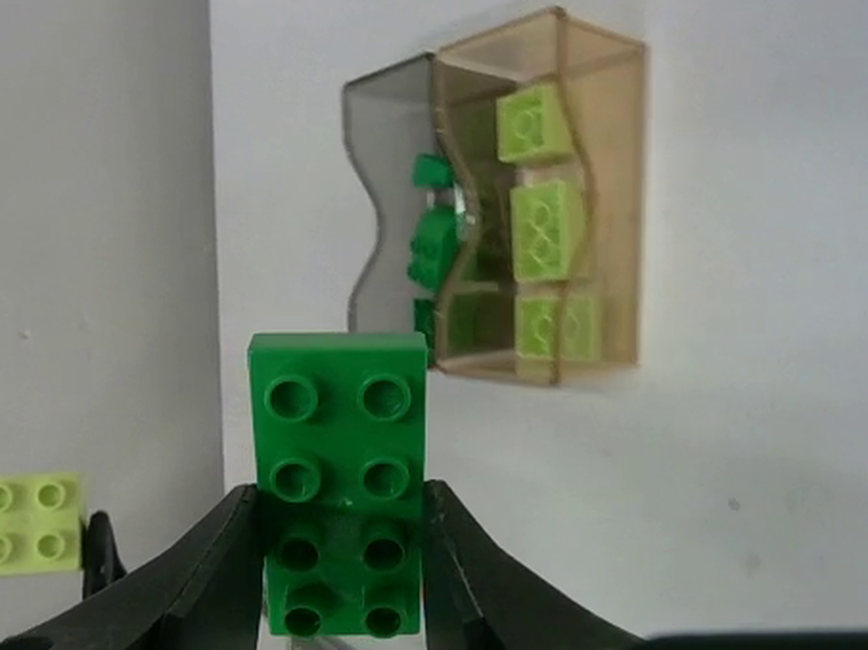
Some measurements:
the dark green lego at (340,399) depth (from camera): 0.14 m
